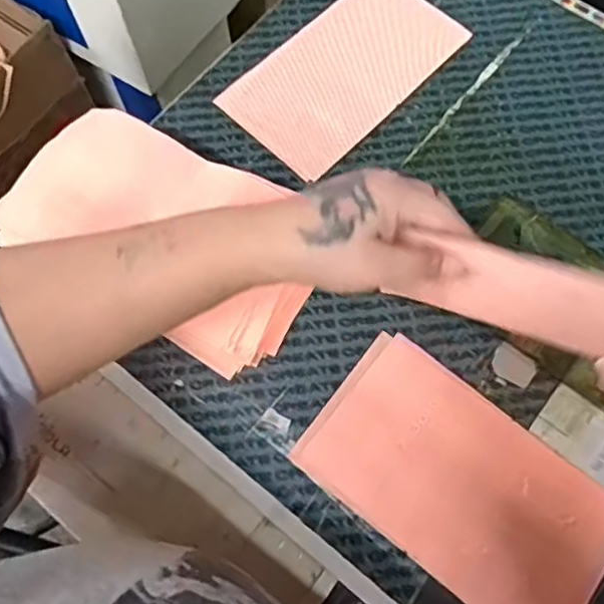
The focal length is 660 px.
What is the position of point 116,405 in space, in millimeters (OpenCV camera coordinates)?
(-126, 71, 453)

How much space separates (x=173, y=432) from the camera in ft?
1.457

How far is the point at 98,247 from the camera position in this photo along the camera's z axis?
0.335 metres

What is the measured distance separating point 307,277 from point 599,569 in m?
0.258

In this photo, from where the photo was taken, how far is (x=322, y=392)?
44.9cm

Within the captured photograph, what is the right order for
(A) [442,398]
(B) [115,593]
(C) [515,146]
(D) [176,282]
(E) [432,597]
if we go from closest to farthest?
(B) [115,593] < (D) [176,282] < (E) [432,597] < (A) [442,398] < (C) [515,146]

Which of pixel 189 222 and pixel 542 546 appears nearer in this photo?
pixel 189 222

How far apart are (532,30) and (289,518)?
1.454 feet

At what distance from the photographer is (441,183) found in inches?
19.70

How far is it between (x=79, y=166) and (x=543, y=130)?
0.354 meters

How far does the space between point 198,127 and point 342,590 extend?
1.179 ft

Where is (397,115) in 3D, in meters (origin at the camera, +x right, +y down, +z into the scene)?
(0.078, -0.150, 0.527)

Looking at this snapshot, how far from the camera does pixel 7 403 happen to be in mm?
335

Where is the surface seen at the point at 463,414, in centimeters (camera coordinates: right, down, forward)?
(10.8, 7.5, 43.7)

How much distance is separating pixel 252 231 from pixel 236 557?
0.695ft

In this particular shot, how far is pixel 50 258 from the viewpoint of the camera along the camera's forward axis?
334 mm

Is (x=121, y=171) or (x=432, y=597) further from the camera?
(x=121, y=171)

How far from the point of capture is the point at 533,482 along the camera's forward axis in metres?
0.423

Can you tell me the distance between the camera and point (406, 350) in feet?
1.486

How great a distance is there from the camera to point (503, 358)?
45.0cm

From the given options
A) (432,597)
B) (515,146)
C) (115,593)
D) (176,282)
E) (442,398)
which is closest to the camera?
(115,593)

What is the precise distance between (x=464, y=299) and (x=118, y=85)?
3.215 feet
